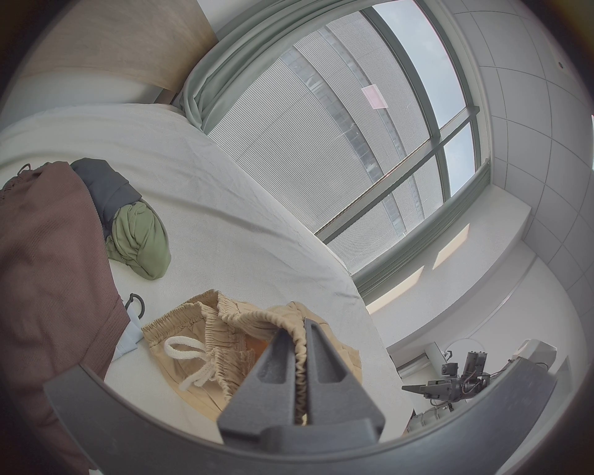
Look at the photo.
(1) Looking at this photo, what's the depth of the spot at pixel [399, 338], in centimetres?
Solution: It's roughly 144.5 cm from the lens.
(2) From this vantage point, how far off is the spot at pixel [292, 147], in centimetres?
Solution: Estimated at 110.3 cm.
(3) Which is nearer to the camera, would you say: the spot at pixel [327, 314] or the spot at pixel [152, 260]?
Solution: Going with the spot at pixel [152, 260].
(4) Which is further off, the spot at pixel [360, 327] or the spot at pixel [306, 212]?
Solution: It's the spot at pixel [306, 212].
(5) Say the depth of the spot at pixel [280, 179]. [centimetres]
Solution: The spot at pixel [280, 179] sits about 122.5 cm away.
